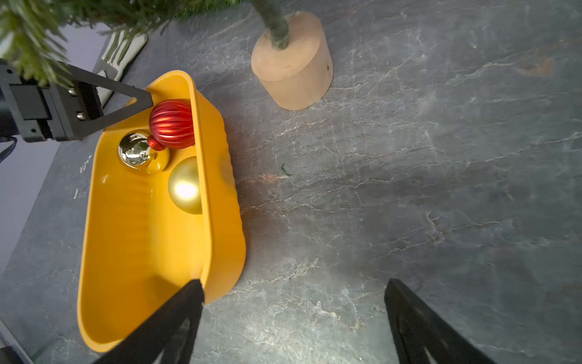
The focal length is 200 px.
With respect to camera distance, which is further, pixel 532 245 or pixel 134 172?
pixel 134 172

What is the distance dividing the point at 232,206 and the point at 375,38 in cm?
22.3

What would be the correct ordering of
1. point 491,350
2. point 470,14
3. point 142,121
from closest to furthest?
point 491,350
point 470,14
point 142,121

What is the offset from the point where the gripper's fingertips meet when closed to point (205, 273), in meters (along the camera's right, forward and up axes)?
(-0.063, 0.050, -0.014)

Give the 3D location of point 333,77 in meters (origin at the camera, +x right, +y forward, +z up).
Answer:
(0.046, 0.229, 0.104)

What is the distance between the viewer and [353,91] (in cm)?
21.4

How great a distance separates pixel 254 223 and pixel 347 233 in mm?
96

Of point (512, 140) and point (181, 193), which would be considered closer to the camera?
point (512, 140)

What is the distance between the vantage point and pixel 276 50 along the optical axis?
0.195 metres

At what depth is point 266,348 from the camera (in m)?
0.178

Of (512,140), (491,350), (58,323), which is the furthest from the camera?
(58,323)

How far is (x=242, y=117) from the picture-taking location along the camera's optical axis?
0.871 ft

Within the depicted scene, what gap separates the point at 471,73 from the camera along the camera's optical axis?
0.575 ft

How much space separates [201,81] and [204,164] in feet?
0.692

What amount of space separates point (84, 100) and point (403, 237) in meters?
0.311

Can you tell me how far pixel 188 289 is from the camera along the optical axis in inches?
3.54

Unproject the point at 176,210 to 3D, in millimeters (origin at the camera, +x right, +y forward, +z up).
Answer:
(-148, 259, -40)

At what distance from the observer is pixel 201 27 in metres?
0.363

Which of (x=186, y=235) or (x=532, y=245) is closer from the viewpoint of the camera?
(x=532, y=245)

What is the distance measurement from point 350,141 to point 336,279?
0.118 meters

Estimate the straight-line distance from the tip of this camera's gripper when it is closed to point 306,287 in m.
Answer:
0.094

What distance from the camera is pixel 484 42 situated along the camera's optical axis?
17.8 cm

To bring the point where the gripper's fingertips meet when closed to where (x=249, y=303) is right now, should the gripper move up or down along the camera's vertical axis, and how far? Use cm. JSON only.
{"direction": "down", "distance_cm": 6.2}

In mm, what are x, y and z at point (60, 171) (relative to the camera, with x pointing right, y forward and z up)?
(-484, 425, 10)

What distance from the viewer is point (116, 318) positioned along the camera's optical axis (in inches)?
7.37

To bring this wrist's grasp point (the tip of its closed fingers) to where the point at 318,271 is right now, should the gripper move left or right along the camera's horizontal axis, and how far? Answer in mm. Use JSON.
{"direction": "right", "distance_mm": 22}

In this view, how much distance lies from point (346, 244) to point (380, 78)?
0.512 feet
